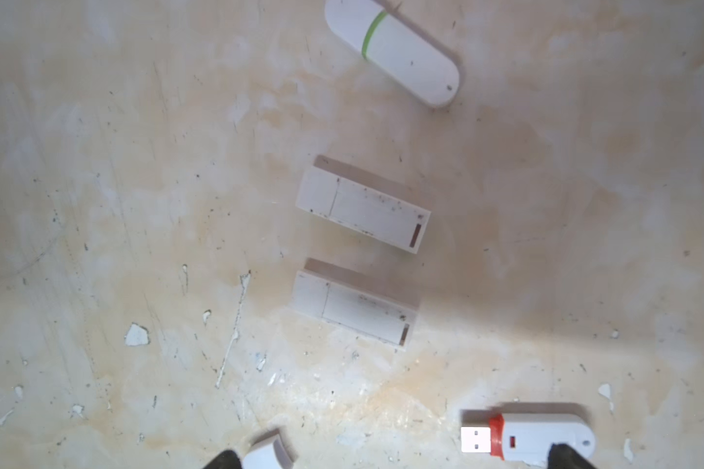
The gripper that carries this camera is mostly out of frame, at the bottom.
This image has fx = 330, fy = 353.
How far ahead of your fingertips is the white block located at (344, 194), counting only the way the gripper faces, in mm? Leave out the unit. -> 75
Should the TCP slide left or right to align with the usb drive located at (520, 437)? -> right
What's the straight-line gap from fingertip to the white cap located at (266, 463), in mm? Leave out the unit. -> 94
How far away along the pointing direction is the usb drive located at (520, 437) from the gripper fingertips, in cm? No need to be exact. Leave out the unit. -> 4
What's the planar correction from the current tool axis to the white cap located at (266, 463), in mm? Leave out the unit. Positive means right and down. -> (-62, 57)
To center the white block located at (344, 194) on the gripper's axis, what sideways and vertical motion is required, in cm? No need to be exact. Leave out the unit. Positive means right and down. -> (-2, -6)
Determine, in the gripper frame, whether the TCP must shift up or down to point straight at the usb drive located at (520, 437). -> down
